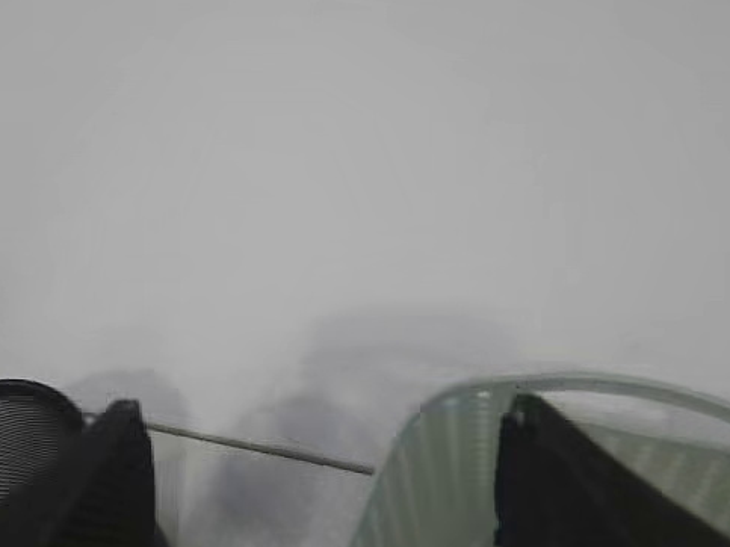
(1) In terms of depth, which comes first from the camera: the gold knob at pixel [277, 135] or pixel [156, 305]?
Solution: This photo doesn't show any gold knob.
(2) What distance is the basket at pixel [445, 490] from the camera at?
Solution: The basket at pixel [445, 490] has a depth from the camera of 28.0 cm.
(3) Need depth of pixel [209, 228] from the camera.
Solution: Pixel [209, 228] has a depth from the camera of 45.1 cm.
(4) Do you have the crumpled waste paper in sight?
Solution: nope
